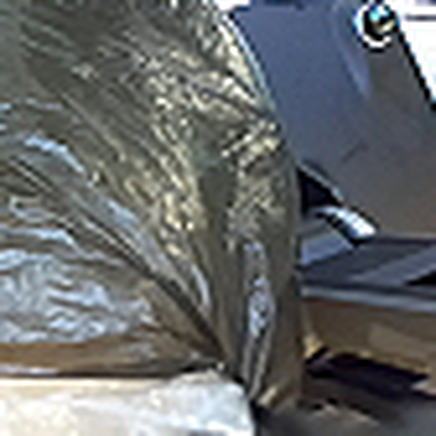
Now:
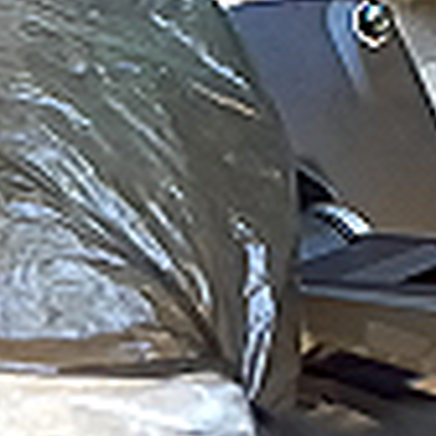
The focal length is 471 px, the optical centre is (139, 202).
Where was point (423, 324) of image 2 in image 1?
[432, 323]
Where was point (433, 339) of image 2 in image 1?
out of view
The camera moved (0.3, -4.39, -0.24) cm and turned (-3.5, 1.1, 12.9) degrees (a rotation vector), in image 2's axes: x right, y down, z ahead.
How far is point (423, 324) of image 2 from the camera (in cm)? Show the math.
Same point in image 1: (432, 323)
Lens distortion: small
Corrected for the turn = (432, 323) rotated by (3.5, -1.1, -12.9) degrees = (433, 226)
Disparity in y = 226 − 324 = -98 px
Pixels from centre = 226 − 202 = 24 px
Depth = (focal length × move down − pixels from centre × move ahead) ÷ disparity = (471 × (-4.39) − 24 × (-0.24)) ÷ (-98) = (-2067.69 − (-5.76)) ÷ (-98) = -2061.93 ÷ (-98) = 21.0 cm
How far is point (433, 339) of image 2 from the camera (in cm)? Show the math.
Same point in image 1: out of view, so can't triangulate
Depth by eye ≈ 21.0 cm
